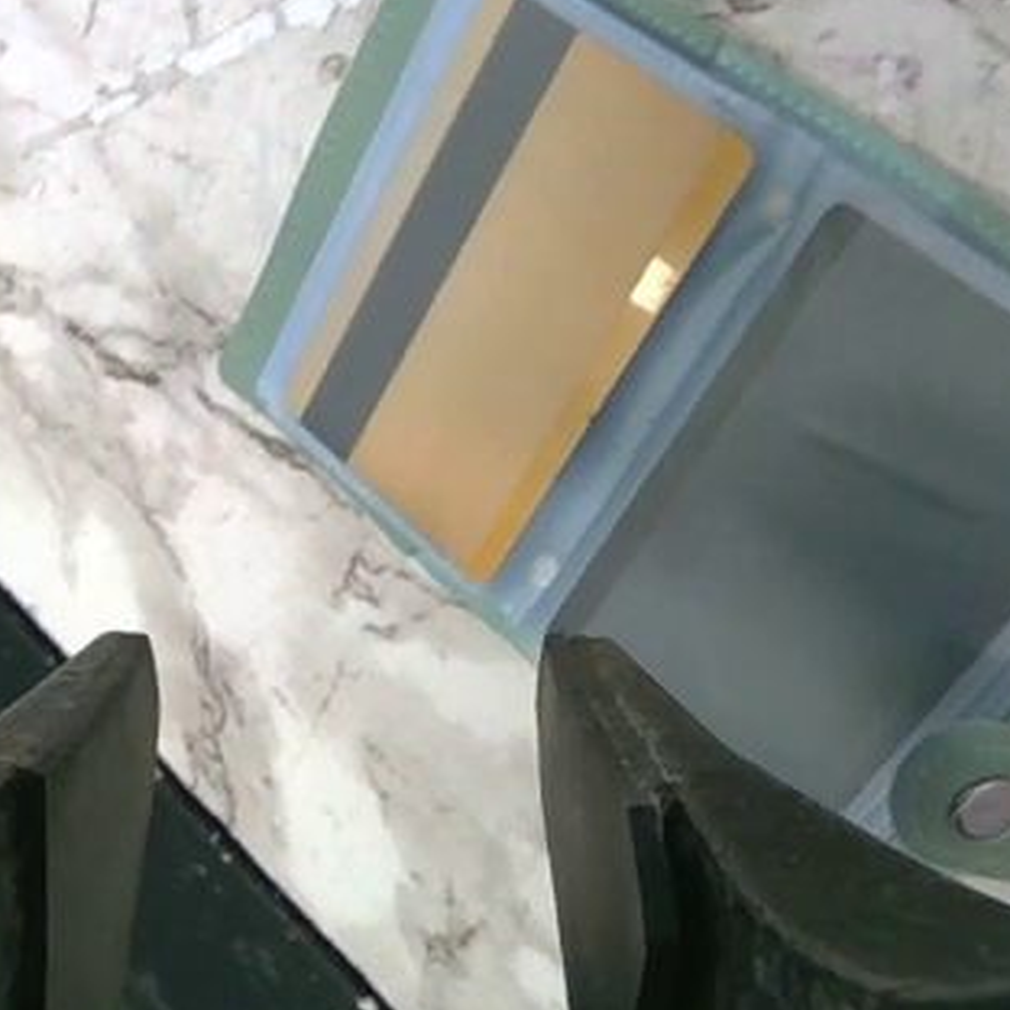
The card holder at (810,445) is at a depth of 20.4 cm.
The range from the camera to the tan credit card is 22.1 cm.
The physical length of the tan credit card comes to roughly 8.5 cm.
